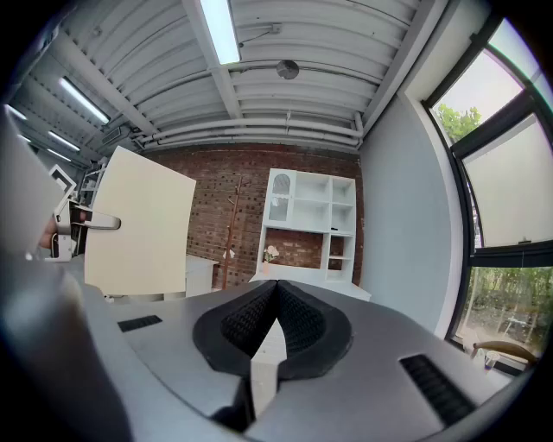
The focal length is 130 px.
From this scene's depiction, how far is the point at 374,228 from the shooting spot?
4.497 ft

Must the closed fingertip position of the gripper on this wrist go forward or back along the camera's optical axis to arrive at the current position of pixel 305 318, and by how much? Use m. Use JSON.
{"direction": "back", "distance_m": 0.040}

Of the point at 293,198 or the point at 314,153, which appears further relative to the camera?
the point at 314,153

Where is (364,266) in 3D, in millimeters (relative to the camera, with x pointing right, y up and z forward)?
(1141, -642, 1462)

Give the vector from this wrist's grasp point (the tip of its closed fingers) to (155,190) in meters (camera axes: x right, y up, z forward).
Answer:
(-0.268, 0.114, 0.125)

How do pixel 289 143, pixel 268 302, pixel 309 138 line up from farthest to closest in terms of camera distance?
pixel 289 143, pixel 309 138, pixel 268 302

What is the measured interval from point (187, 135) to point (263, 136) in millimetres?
1274

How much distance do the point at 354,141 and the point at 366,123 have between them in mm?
294

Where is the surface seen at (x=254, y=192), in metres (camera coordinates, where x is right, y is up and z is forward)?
(-0.303, 0.331, 1.742)

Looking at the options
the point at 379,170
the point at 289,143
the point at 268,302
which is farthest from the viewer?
the point at 289,143

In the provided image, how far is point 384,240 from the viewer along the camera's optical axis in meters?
1.169

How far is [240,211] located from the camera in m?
1.712

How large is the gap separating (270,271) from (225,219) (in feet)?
2.934

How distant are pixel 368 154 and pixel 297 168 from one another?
1048 millimetres

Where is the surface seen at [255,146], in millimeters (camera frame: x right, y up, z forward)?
(-333, 1105, 1873)

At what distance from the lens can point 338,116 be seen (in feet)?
5.033

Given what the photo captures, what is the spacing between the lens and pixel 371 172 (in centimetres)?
145.4

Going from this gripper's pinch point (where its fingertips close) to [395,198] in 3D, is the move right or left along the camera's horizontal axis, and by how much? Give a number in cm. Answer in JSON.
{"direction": "right", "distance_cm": 121.2}

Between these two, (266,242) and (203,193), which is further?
(203,193)

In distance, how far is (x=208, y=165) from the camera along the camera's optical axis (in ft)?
6.123

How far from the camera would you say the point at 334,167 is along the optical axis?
1.745 meters

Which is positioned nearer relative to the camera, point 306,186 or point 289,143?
point 306,186

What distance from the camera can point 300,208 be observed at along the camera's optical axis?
1592 millimetres

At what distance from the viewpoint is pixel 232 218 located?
1277mm

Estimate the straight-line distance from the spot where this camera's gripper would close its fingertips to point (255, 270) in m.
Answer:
1.617

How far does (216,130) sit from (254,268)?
80.24 inches

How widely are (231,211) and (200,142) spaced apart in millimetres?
1443
